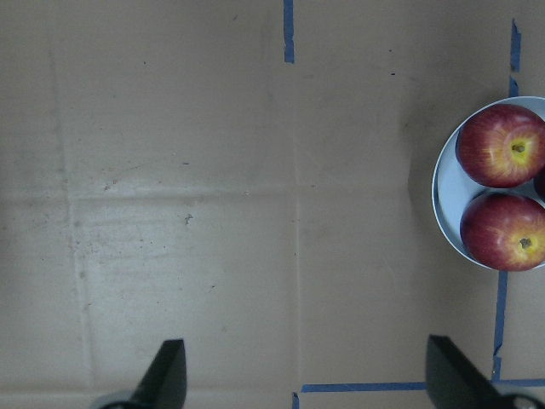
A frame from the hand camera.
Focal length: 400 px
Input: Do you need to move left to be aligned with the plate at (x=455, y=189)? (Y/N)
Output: N
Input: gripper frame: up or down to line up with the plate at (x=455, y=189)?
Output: Up
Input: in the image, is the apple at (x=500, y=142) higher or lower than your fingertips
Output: Higher
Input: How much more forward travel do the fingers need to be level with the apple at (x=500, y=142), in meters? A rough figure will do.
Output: Around 0.20 m
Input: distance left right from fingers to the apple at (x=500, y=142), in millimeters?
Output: Right by 187 mm
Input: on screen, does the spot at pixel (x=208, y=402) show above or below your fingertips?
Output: Below
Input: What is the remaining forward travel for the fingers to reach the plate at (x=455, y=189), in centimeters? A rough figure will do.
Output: Around 26 cm
